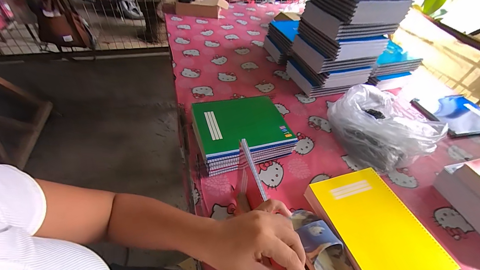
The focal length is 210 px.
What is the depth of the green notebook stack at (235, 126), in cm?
61.6
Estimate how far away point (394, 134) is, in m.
0.58
